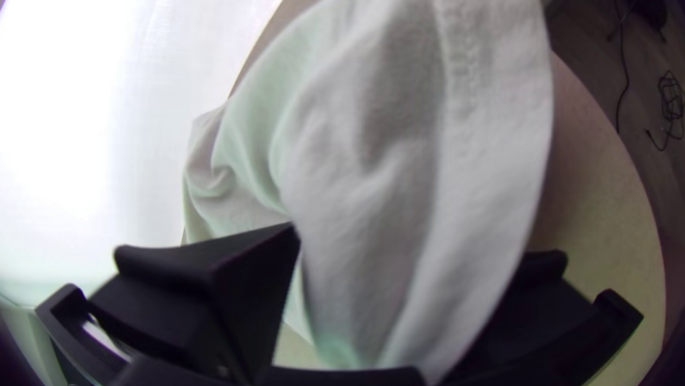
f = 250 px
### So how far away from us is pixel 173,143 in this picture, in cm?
Close to 30.1 cm.

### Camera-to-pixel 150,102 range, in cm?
It's 22.6 cm away.

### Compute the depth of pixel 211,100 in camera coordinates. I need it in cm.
About 27.5 cm.

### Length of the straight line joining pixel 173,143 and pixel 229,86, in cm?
Roughly 13.1 cm.

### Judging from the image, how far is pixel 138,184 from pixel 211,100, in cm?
Somewhere around 21.9 cm.

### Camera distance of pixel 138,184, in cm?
Somewhere near 32.3 cm.

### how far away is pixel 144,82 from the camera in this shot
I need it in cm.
It's about 19.9 cm away.

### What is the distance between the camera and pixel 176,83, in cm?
Around 22.7 cm.

